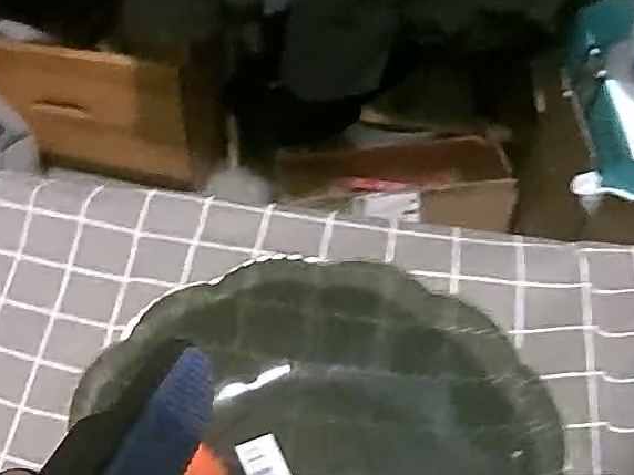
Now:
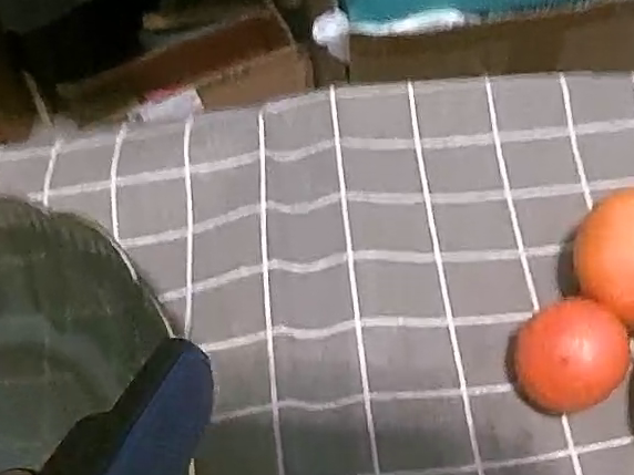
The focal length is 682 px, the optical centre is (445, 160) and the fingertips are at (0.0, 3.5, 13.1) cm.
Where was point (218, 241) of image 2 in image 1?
[546, 345]
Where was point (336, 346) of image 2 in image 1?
out of view
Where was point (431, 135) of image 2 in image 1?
out of view
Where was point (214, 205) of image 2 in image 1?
[541, 315]
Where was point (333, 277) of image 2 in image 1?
out of view
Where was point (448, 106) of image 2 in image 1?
out of view
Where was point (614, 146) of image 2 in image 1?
out of view
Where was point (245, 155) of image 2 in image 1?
[570, 283]
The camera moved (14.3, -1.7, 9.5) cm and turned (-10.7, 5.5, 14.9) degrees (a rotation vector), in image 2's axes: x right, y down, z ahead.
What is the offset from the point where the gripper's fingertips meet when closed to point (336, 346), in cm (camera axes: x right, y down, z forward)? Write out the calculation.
In image 1: out of view, so can't triangulate
Depth ≈ 26.9 cm
Right of the camera ≈ -4.5 cm
Down from the camera ≈ 7.6 cm
From the fingertips = (right, down, depth) - fingertips = (-4.5, 7.6, 26.9) - (0.0, 3.5, 13.1) = (-4.5, 4.1, 13.8) cm
Between the fingers? no
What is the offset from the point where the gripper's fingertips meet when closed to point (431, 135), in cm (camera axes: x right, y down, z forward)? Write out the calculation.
In image 1: out of view, so can't triangulate
Depth ≈ 34.6 cm
Right of the camera = (x - centre x) · depth / focal length = (431 - 445) · 34.6 / 682 = -0.7 cm
Down from the camera = (y - centre y) · depth / focal length = (135 - 160) · 34.6 / 682 = -1.3 cm
From the fingertips = (right, down, depth) - fingertips = (-0.7, -1.3, 34.6) - (0.0, 3.5, 13.1) = (-0.7, -4.8, 21.5) cm
Between the fingers? no
